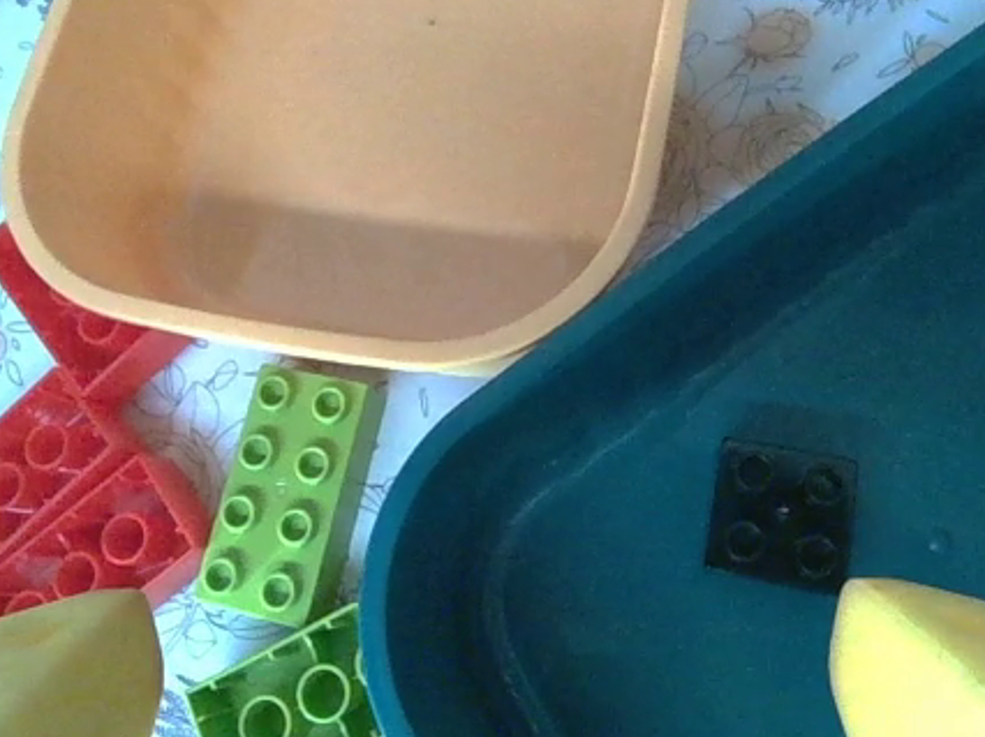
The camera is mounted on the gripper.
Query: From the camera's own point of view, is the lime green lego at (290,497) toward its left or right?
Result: left
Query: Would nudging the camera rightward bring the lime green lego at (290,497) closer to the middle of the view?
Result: no
